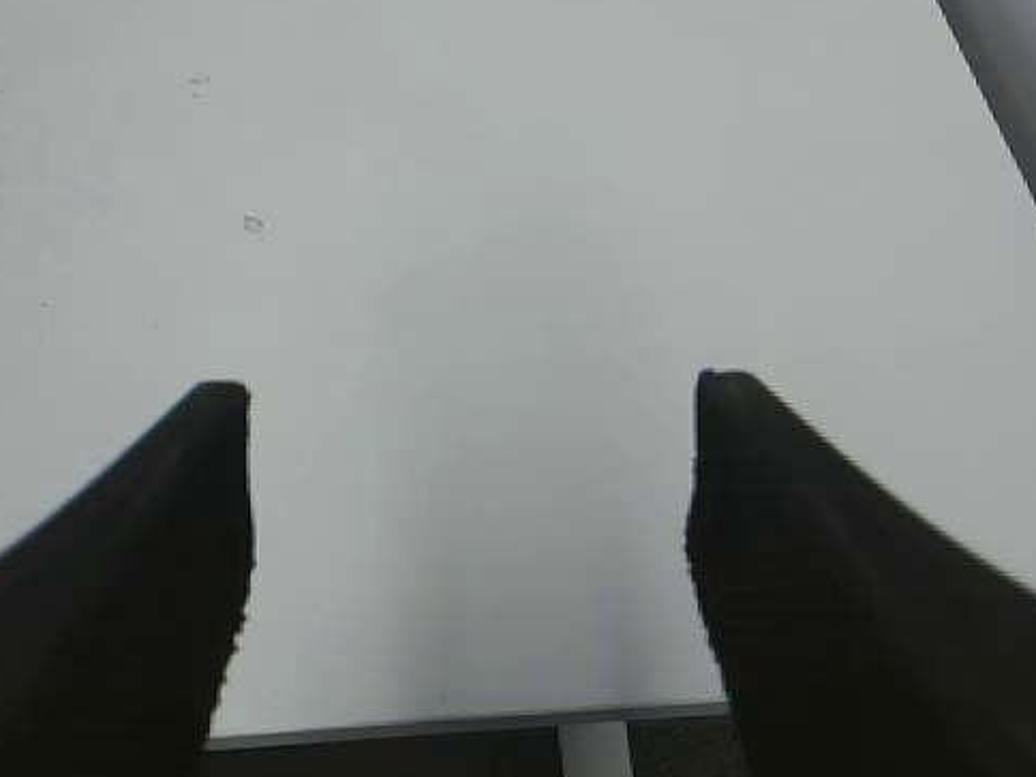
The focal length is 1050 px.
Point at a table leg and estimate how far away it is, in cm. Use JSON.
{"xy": [596, 758], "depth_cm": 33.3}
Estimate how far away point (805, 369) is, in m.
0.377
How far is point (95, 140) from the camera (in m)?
0.431
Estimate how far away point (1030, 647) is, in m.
0.069
